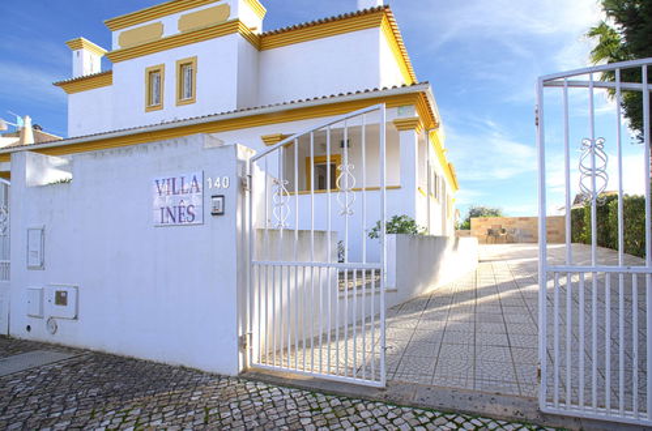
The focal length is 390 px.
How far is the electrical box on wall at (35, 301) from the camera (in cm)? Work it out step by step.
Edges: (35, 287), (34, 317)
Real size ~ 39.0 cm
Size in pixels = sqrt((35 - 34)**2 + (317 - 287)**2) = 30 px
Depth = focal length * real size / size in pixels = 390 * 39.0 / 30 = 507.0 cm
